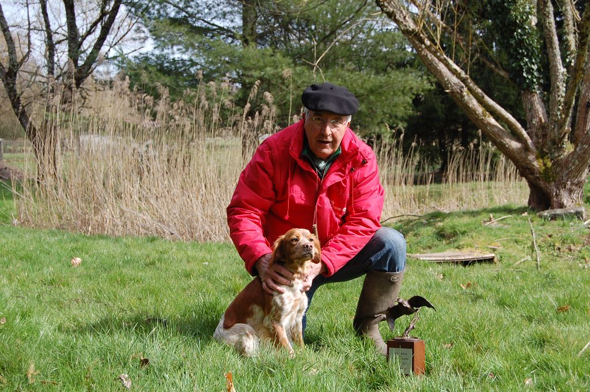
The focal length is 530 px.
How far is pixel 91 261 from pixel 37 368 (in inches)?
120

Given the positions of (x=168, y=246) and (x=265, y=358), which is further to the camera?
(x=168, y=246)

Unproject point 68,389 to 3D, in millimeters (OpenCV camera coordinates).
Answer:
(-998, 852, 2326)

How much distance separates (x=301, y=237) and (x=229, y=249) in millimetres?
3770

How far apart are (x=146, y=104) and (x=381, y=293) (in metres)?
5.59

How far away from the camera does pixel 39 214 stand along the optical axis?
27.6 feet

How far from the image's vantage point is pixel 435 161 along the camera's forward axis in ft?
65.8

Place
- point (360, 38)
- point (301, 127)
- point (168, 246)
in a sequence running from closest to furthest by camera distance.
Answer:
point (301, 127), point (168, 246), point (360, 38)

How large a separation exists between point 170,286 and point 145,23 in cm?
1163

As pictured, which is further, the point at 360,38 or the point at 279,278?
the point at 360,38

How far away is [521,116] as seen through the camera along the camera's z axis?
18812 millimetres

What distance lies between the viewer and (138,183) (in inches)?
306

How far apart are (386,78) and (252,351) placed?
42.3 feet

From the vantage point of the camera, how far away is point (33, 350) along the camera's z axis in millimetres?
2693

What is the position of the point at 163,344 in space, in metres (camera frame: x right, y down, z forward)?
(-0.71, 0.80, 2.84)

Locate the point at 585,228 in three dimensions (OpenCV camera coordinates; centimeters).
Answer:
(373, 41, 679)

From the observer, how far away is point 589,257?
5.96 metres

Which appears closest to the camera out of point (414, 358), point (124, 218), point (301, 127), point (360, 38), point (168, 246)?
point (414, 358)

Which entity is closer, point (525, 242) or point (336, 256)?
point (336, 256)

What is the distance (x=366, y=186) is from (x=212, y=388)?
1.52 m

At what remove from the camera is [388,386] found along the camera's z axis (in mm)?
2588

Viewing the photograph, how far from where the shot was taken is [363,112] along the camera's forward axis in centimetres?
1491

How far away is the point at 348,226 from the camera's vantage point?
10.3 ft
